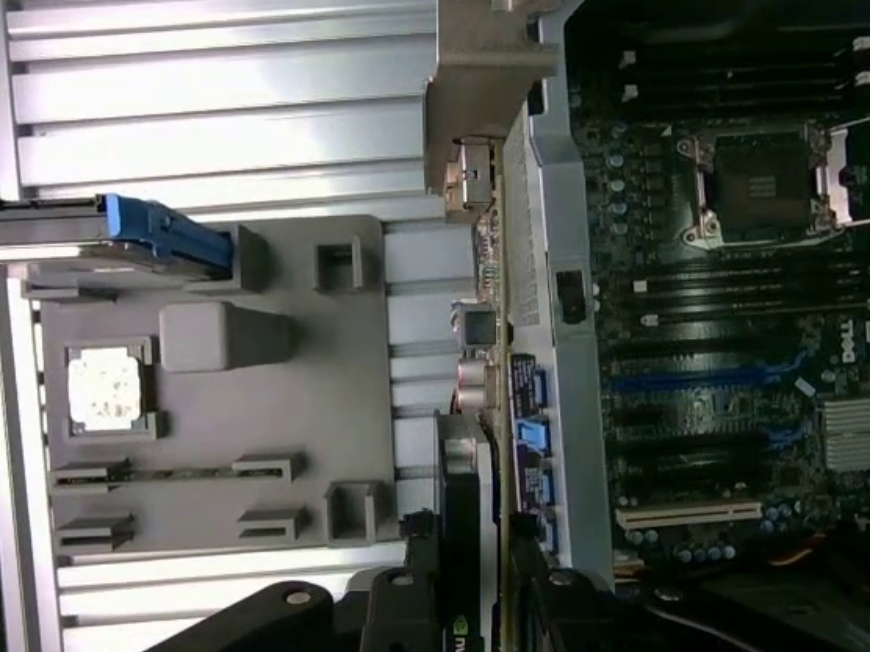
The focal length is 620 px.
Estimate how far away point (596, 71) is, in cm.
37.5
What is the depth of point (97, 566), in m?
0.399
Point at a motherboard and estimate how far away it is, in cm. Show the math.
Location: (770, 183)
Edge pixels: (759, 47), (789, 549)
Span in the image = sqrt((789 - 759)^2 + (549 - 47)^2) = 503 px
Actual span ≈ 31.0 cm
Distance = focal length * actual span / span in the image = 620 * 31.0 / 503 = 38.2 cm
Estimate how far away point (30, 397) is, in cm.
39.6
